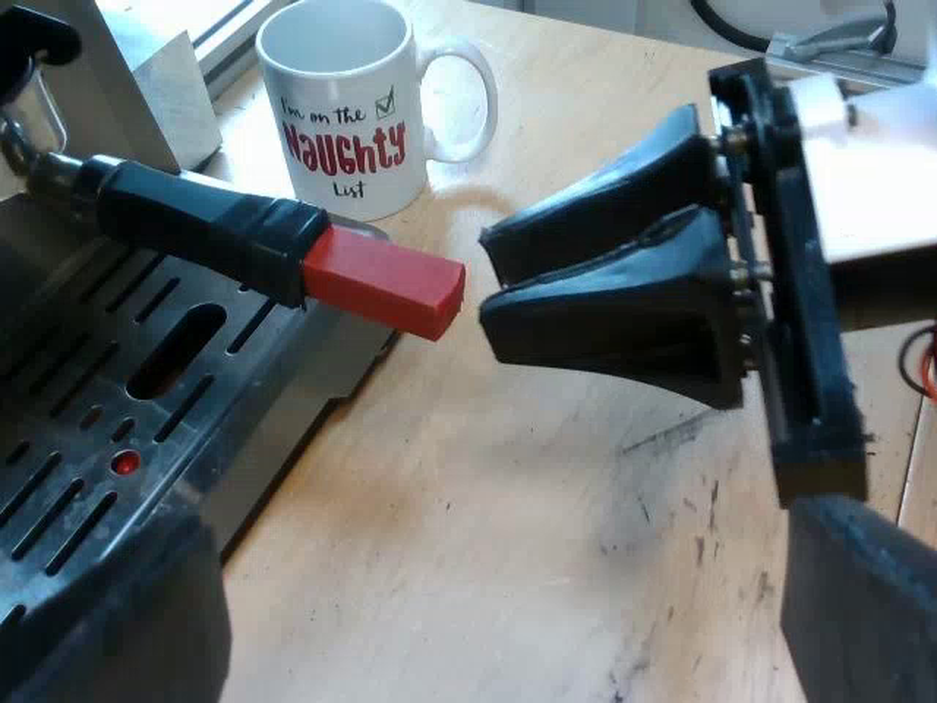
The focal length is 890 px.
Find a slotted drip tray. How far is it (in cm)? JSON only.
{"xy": [161, 387], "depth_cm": 37.1}
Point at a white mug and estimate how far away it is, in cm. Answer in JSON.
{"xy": [369, 91], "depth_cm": 44.9}
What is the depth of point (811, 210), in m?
0.212
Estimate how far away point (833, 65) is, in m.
0.563
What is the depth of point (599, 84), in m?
0.592
